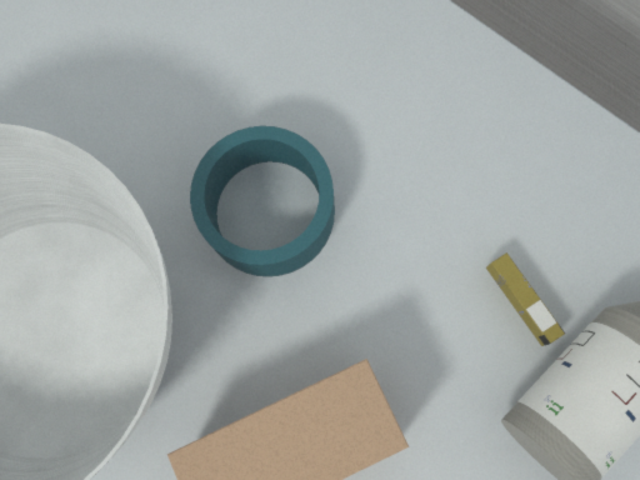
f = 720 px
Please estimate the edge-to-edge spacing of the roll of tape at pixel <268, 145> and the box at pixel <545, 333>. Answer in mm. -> 111
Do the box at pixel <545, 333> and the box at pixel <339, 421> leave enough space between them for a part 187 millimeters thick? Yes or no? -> No
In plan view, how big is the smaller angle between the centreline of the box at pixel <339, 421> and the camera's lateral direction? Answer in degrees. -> 25
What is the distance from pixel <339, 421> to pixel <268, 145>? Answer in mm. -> 192
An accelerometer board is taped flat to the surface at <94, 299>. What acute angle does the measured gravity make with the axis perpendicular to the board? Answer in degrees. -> 0
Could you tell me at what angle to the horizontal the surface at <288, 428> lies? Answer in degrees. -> 0
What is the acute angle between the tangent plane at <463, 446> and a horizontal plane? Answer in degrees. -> 0
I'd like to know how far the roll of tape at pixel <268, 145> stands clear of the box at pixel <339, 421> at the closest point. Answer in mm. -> 79
